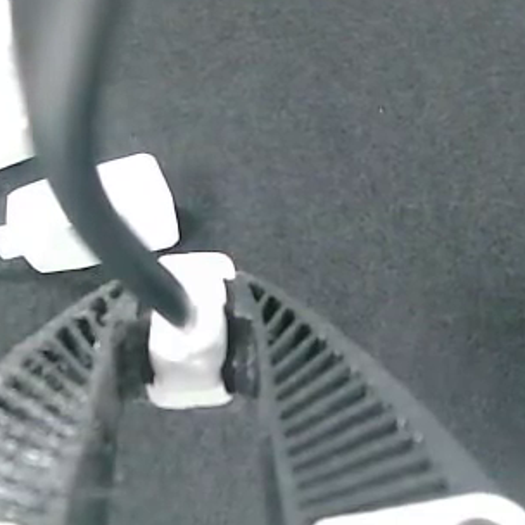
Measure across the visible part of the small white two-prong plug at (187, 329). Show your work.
Physical size ≈ 1.2 cm
Edges: (150, 328), (227, 332)
Size in pixels = √((227 - 150)² + (332 - 328)²) = 77 px
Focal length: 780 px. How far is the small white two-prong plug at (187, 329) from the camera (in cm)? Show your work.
Distance = focal length · physical size / size in pixels = 780 · 1.2 / 77 = 12.2 cm
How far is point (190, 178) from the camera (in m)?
0.254
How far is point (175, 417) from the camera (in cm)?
22.0
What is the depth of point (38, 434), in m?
0.089
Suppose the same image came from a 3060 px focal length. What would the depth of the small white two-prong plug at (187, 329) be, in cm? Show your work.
Distance = focal length · physical size / size in pixels = 3060 · 1.2 / 77 = 47.7 cm
